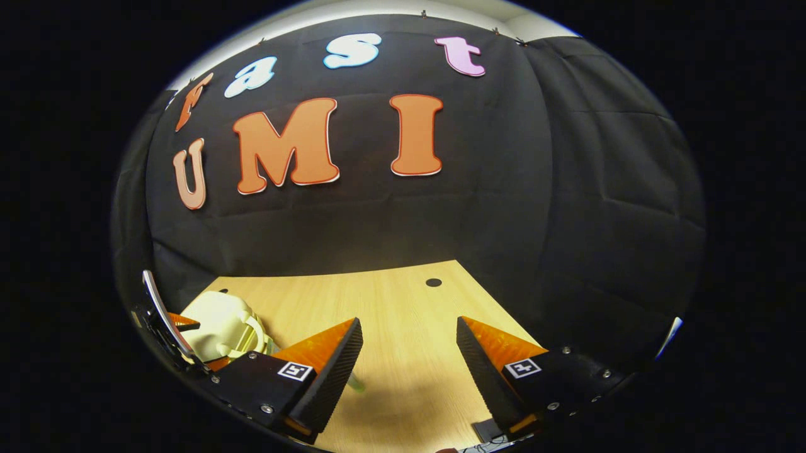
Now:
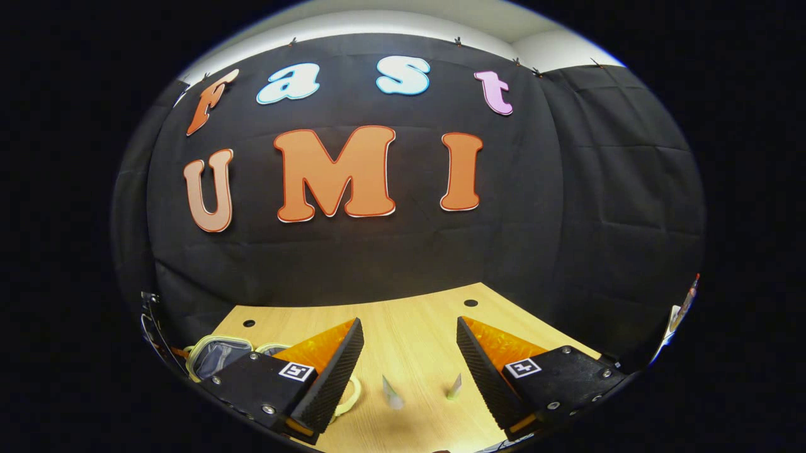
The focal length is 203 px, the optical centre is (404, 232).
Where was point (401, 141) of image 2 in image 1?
[343, 109]
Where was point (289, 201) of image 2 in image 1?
[246, 175]
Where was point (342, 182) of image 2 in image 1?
[287, 153]
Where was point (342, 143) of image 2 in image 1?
[287, 118]
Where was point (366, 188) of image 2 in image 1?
[308, 157]
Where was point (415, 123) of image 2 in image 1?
[361, 90]
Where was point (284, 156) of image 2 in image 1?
[240, 138]
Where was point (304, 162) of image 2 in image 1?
[255, 139]
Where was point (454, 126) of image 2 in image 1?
[407, 89]
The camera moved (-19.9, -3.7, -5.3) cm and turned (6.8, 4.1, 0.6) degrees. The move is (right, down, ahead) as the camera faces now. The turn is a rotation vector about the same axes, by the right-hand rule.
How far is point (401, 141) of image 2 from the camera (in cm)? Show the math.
Same point in image 1: (343, 109)
Lens distortion: too large to triangulate
Estimated depth: about 54.7 cm
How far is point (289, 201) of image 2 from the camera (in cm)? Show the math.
Same point in image 1: (246, 175)
Lens distortion: too large to triangulate
Estimated depth: about 52.1 cm
